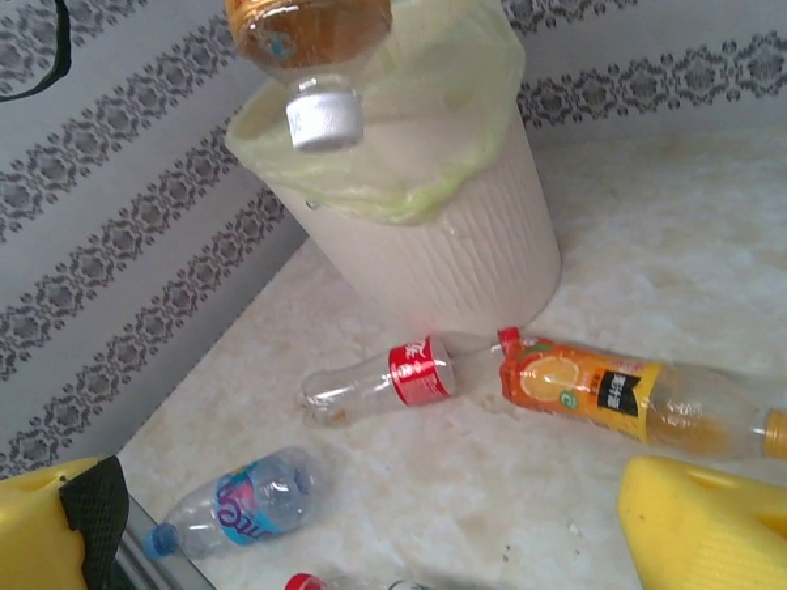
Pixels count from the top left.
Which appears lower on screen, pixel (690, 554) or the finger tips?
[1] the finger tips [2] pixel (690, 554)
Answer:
2
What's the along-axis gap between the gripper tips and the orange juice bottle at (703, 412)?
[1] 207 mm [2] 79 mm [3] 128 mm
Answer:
1
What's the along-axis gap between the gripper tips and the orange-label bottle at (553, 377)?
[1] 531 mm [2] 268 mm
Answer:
2
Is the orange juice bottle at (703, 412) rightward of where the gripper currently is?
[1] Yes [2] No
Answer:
1
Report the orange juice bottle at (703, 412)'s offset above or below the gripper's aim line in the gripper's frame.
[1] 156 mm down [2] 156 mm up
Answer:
1
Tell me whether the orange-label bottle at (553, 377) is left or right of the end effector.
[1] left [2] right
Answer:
2
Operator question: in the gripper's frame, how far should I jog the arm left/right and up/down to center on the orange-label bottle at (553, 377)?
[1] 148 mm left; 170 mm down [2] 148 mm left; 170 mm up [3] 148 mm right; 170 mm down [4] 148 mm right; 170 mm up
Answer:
3
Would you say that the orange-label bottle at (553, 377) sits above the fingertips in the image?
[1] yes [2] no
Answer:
1
